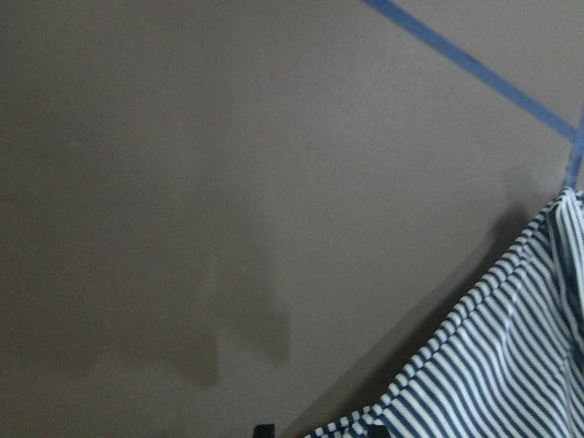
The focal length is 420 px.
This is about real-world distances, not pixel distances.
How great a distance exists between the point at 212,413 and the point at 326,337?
6.3 centimetres

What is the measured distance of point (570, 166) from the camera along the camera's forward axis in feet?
0.89

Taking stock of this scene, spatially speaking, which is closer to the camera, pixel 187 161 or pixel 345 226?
pixel 187 161

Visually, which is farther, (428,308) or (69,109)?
(428,308)

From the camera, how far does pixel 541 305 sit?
0.25 meters

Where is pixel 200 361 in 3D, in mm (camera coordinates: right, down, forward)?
(-41, 62, 187)

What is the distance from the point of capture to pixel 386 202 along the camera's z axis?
22.4cm

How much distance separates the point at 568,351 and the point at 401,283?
0.398ft

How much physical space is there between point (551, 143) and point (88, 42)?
0.872ft

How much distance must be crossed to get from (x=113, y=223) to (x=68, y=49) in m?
0.07

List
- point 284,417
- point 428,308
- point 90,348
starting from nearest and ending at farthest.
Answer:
point 90,348 < point 284,417 < point 428,308

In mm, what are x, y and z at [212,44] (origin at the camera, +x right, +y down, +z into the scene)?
(-37, -81, 195)

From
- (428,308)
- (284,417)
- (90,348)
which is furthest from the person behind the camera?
(428,308)

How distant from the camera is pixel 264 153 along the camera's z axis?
0.20m

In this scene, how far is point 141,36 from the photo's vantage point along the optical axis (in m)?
0.18

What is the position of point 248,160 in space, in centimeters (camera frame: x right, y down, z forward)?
(-2.0, -2.9, 19.9)

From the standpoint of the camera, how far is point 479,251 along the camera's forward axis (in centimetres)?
24.5

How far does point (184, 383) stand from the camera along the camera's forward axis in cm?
18.5

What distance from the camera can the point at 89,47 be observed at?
177 mm

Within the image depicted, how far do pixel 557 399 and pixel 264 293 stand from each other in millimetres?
191

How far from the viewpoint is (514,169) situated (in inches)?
10.05

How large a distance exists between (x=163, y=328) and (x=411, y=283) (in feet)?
0.42
